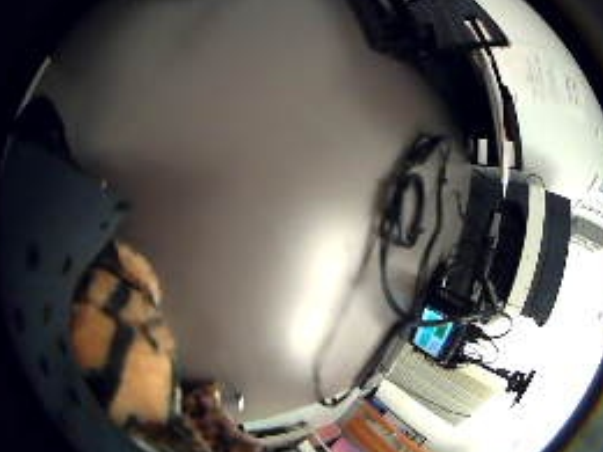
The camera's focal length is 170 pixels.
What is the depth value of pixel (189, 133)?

3.1 in

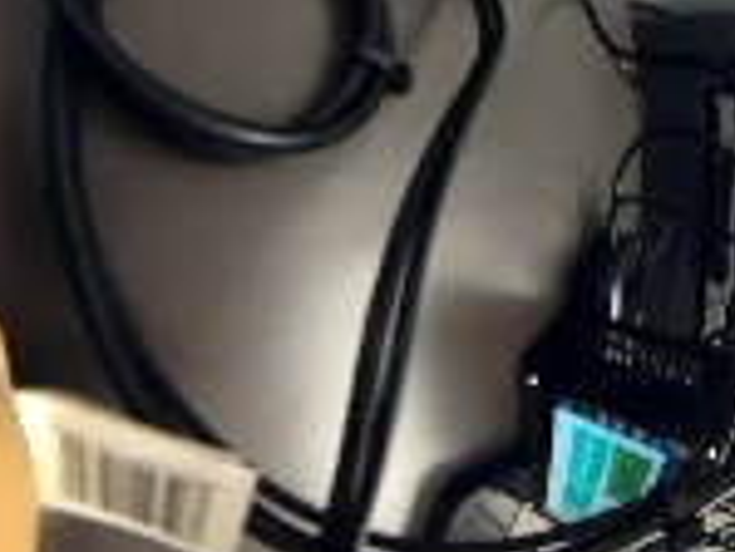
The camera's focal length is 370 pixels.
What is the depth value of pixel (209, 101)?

3.0 in

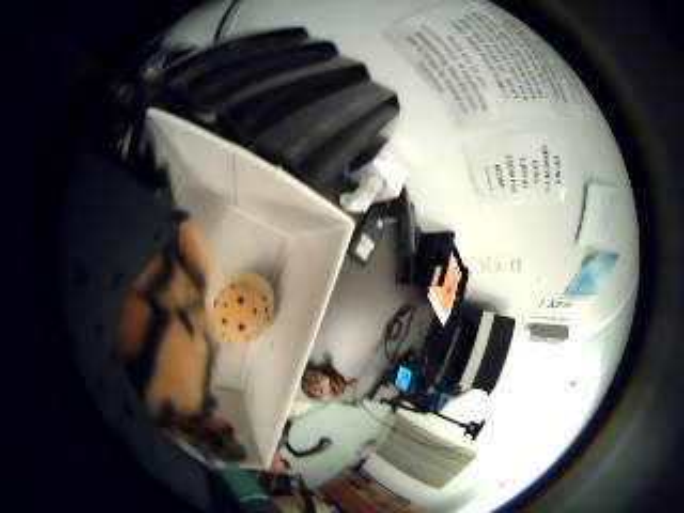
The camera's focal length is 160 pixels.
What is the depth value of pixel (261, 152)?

5.3 in

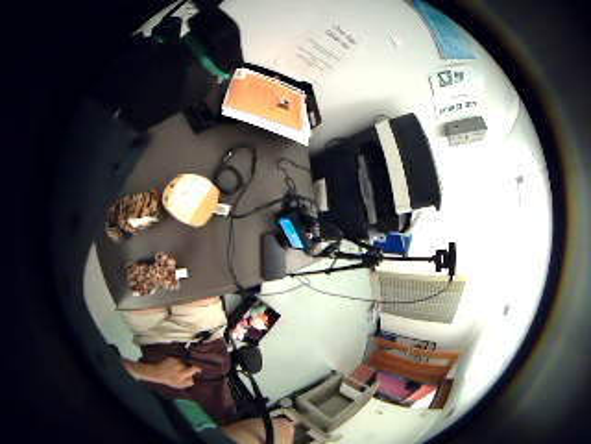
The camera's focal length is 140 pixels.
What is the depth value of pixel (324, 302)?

69.1 in

